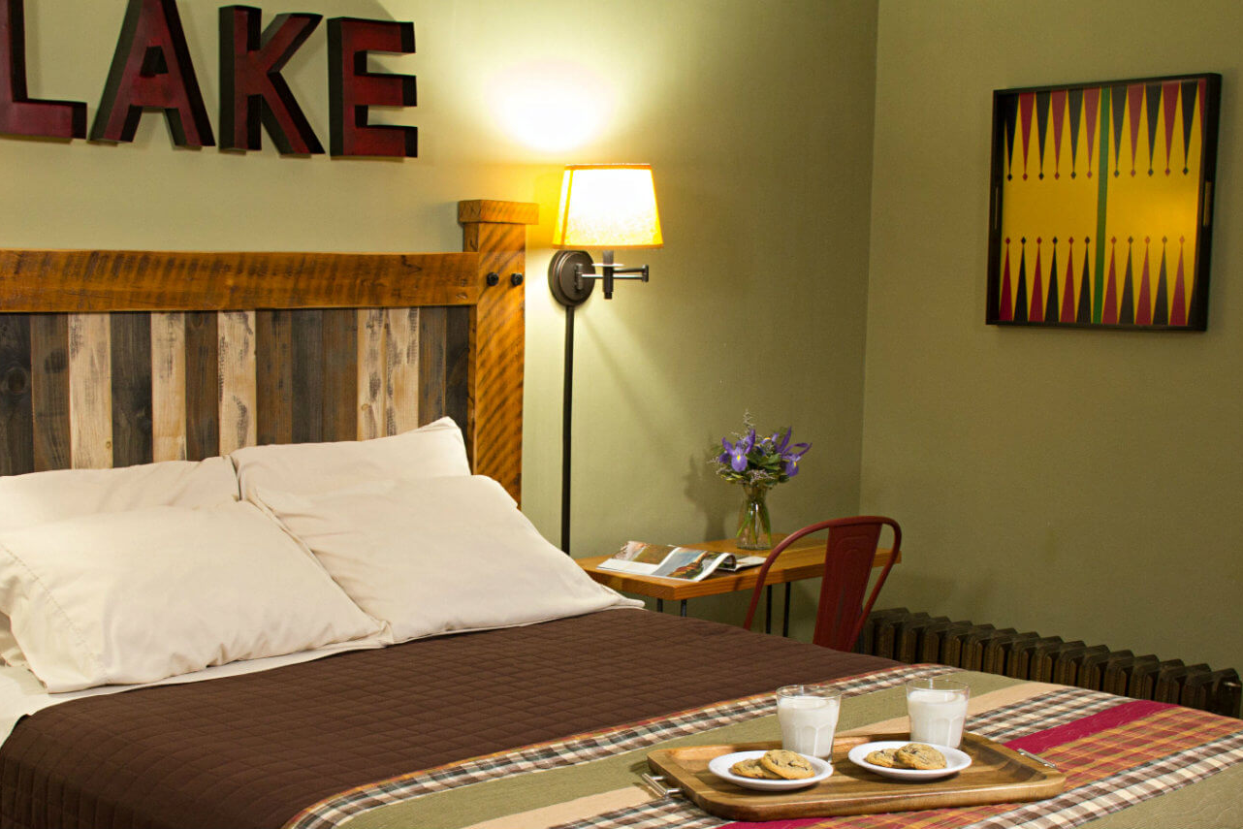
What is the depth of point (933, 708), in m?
2.150
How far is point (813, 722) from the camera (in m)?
2.096
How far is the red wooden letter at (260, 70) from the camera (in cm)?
332.8
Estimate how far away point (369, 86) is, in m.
3.518
